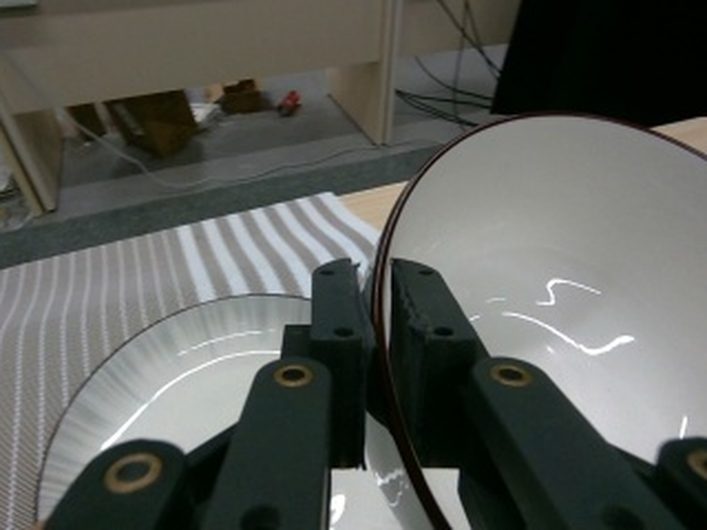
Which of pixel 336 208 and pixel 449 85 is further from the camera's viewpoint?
pixel 449 85

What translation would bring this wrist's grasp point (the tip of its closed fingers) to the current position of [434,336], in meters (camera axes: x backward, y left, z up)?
(0.047, -0.007, -0.002)

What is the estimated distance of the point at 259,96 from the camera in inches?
80.19

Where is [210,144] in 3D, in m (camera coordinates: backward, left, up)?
(-1.840, 0.556, 0.469)

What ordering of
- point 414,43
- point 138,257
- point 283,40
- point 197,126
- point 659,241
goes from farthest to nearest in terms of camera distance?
point 197,126 → point 414,43 → point 283,40 → point 138,257 → point 659,241

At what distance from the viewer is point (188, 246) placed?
0.40 meters

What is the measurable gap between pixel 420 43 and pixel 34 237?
4.538ft

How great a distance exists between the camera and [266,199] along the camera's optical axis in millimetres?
1568

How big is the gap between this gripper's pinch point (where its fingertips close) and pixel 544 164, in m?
0.06

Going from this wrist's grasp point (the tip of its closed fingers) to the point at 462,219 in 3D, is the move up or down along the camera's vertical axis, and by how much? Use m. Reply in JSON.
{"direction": "up", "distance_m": 0.020}

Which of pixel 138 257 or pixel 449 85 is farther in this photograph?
pixel 449 85

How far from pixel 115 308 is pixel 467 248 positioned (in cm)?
27.2

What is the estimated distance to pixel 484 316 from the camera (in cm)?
14.8

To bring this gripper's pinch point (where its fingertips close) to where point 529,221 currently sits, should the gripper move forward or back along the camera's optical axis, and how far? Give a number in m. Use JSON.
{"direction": "forward", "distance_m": 0.026}

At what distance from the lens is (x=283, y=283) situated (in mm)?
341

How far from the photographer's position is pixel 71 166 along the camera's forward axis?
5.553ft

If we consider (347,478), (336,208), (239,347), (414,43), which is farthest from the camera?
(414,43)

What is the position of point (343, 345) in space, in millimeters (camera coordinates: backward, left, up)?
(-69, 1, -12)

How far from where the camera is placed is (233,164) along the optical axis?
1732 millimetres

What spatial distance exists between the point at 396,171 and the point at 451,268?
1.62 meters

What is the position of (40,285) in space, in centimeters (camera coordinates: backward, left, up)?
(-36.2, 24.5, -1.6)

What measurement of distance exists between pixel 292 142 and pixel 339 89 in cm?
37.3

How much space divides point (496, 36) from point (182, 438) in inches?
70.81

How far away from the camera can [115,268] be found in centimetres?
37.9

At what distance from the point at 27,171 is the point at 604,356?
1.65 metres

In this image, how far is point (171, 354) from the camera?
273 millimetres

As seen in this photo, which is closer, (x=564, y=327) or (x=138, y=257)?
(x=564, y=327)
